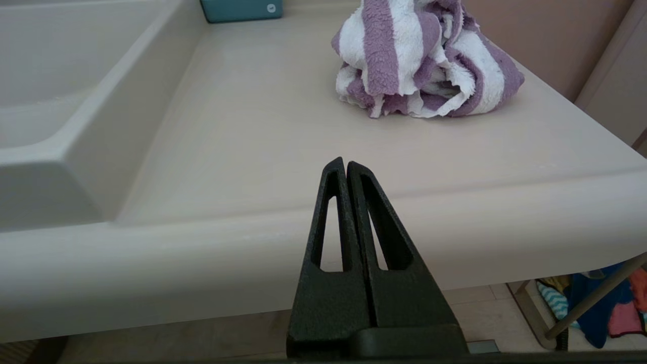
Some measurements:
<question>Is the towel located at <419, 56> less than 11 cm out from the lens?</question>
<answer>no</answer>
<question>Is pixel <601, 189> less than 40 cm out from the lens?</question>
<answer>yes</answer>
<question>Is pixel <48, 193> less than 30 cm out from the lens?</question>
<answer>yes</answer>
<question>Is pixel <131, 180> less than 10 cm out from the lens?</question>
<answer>no</answer>
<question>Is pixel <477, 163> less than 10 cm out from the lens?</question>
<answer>no</answer>
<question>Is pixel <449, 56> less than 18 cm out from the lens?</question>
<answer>no</answer>
